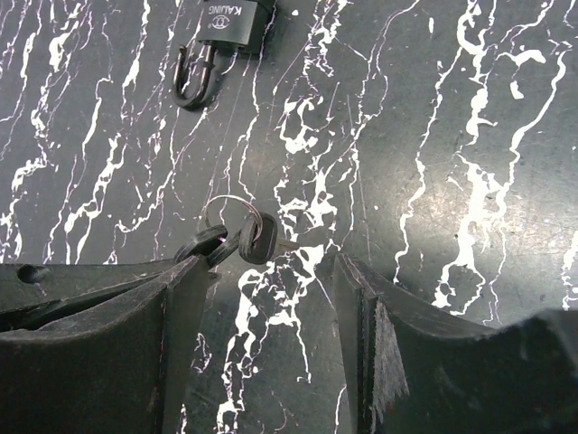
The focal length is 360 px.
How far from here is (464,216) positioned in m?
0.215

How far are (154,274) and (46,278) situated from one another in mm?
41

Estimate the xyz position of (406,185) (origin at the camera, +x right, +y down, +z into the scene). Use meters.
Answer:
(0.076, -0.022, 0.229)

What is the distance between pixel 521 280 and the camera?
201mm

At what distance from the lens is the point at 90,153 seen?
35.2 cm

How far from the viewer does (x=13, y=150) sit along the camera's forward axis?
15.99 inches

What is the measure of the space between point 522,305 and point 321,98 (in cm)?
18.4

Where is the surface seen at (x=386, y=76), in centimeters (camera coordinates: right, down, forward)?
(6.6, -9.7, 23.9)

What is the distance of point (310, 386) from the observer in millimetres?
246

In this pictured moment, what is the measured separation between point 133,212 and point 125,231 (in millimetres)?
20

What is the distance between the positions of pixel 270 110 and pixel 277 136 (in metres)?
0.022

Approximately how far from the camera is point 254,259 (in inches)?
6.36

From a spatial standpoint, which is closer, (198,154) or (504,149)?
(504,149)

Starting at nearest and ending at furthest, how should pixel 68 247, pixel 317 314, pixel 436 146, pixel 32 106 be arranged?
pixel 436 146
pixel 317 314
pixel 68 247
pixel 32 106

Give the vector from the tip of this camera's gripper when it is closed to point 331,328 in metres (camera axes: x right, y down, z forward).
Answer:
(0.037, 0.057, 0.094)

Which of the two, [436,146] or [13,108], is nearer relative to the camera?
[436,146]

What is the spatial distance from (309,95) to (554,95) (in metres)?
0.151

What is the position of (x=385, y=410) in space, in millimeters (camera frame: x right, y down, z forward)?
(21, 43, 79)

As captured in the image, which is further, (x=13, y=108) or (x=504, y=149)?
(x=13, y=108)

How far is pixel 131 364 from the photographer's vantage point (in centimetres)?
7.2

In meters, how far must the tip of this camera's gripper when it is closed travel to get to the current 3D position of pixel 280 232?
0.114

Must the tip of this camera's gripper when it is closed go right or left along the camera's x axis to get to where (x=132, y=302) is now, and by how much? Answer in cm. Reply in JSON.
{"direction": "left", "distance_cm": 3.2}

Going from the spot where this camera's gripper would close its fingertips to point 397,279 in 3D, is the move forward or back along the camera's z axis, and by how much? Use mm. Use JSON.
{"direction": "forward", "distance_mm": 79}

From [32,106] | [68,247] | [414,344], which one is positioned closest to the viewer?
[414,344]

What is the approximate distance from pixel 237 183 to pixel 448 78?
6.48 inches

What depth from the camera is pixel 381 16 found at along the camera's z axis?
0.244m

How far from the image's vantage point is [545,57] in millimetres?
203
